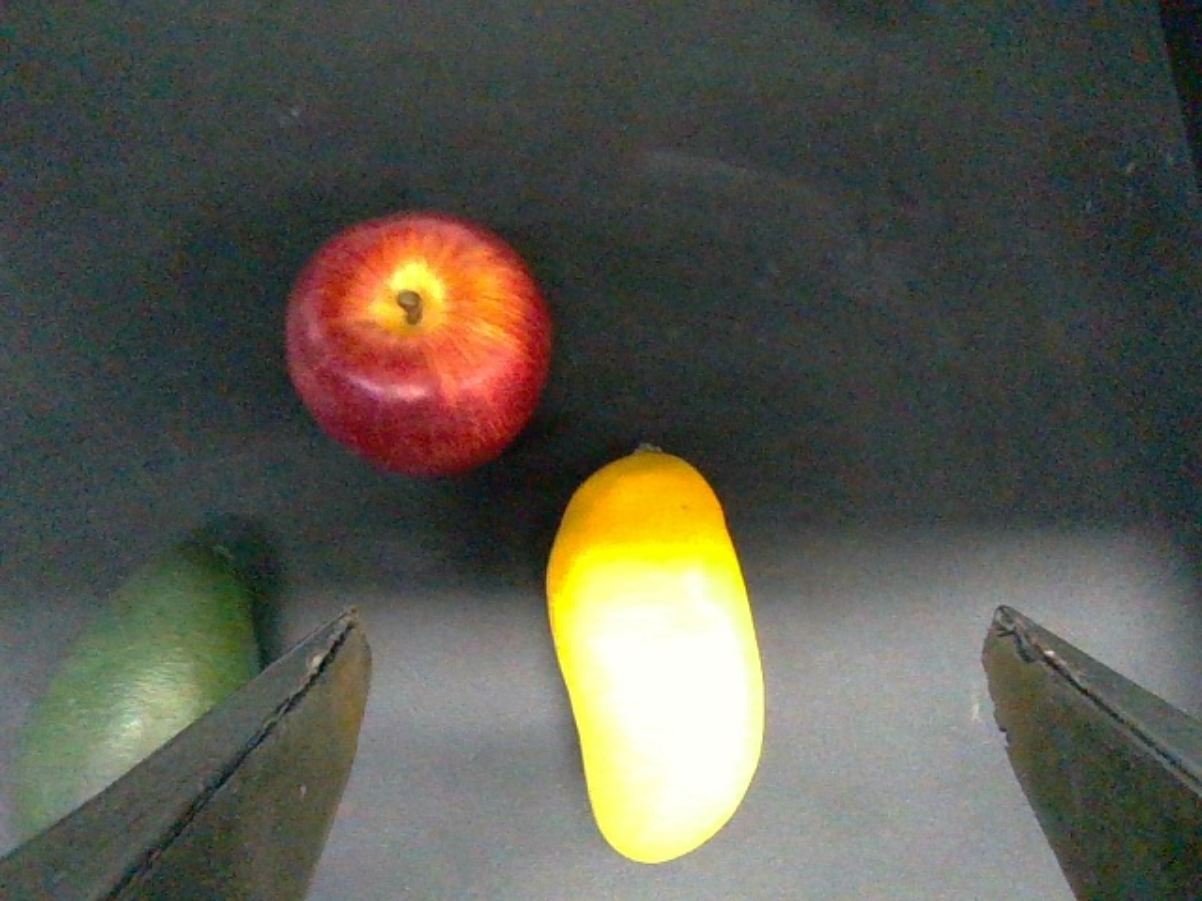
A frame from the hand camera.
[INFO] the yellow-orange mango tip-to-tip length: 11.0 centimeters
[INFO] object width the red apple: 7.9 centimeters
[INFO] true width of the yellow-orange mango: 5.7 centimeters
